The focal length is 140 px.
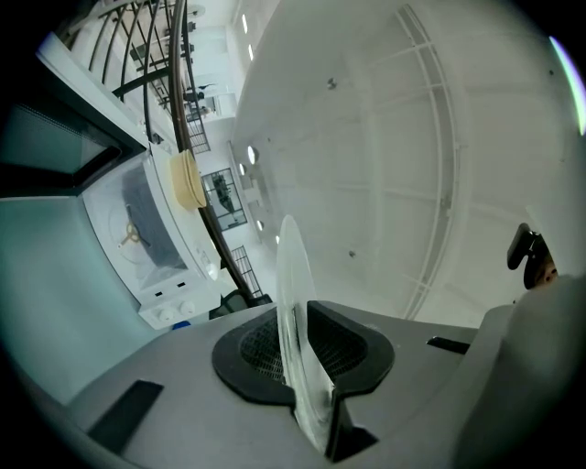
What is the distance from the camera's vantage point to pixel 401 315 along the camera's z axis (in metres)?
2.472
